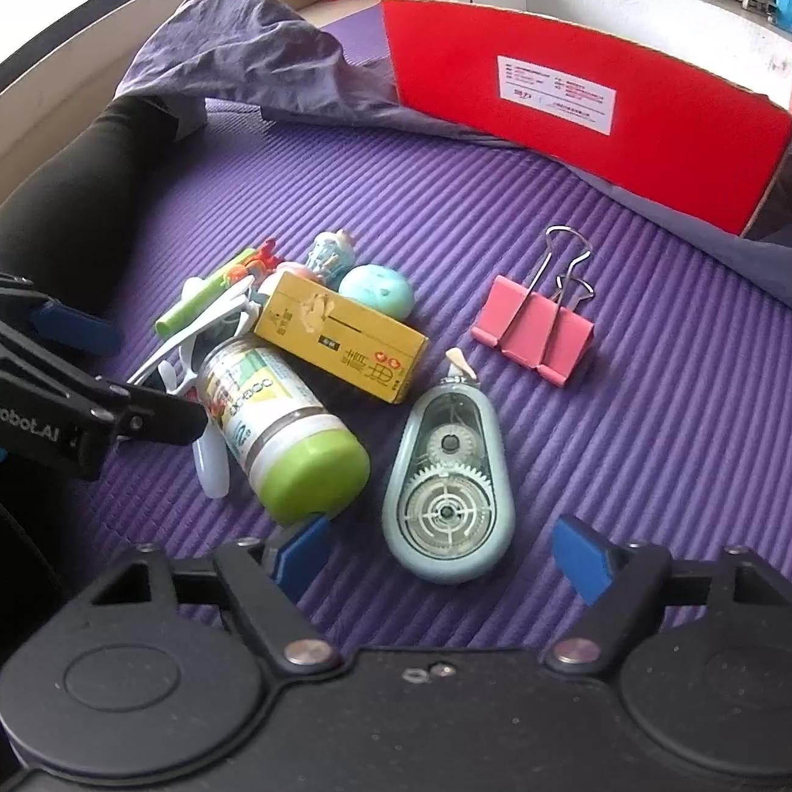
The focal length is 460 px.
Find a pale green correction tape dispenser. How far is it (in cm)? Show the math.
Pixel: (449, 509)
Endpoints: (398, 451), (508, 483)
Apparent span = √((508 − 398)² + (483 − 451)²) = 115 px
Actual span ≈ 4.5 cm
Depth = focal length × actual span ÷ apparent span = 460 × 4.5 ÷ 115 = 18.0 cm
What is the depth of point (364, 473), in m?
0.169
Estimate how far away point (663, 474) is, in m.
0.185
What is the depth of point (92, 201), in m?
0.235
